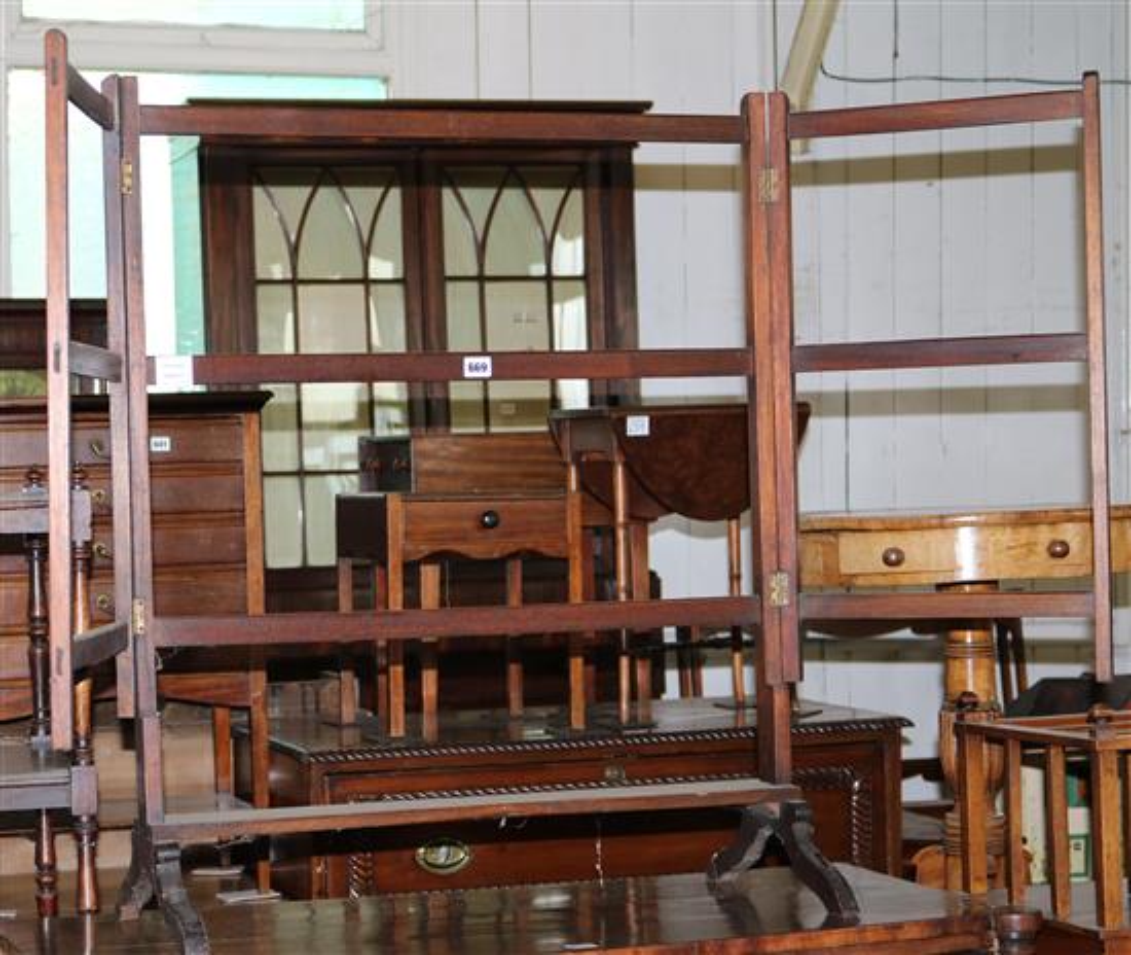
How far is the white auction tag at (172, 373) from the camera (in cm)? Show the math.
Opposite edges: (153, 385), (196, 385)
True size ≈ 6.4 cm
Size in the image = 196 − 153 = 43 px
Focal length ≈ 2070 px
Distance = focal length × true size / size in the image = 2070 × 6.4 / 43 = 308.1 cm
